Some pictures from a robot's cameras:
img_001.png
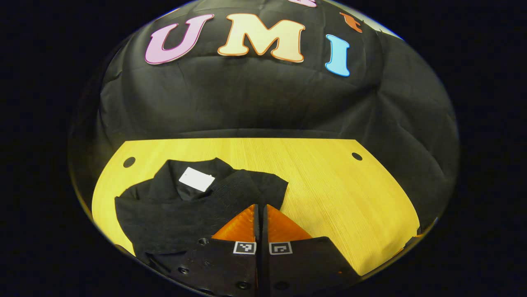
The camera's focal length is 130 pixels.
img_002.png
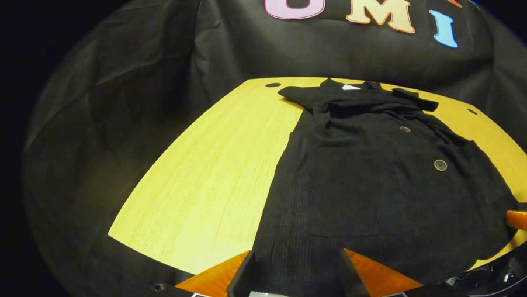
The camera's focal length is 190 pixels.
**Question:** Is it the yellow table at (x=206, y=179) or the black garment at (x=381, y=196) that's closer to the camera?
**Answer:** The black garment is closer to the camera.

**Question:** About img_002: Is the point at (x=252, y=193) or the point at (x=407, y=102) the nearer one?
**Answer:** Pretty sure it's the point at (x=252, y=193).

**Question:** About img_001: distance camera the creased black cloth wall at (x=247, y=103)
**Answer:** I'd say 45 cm.

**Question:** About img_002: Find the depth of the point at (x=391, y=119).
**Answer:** Somewhere near 29 cm.

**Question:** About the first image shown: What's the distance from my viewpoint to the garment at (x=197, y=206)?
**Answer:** Looks like 20 cm.

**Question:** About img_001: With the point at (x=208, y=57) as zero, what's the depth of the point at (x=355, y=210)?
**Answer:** Looks like -9 cm.

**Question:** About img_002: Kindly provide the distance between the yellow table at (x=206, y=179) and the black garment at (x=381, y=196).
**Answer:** Around 22 cm.

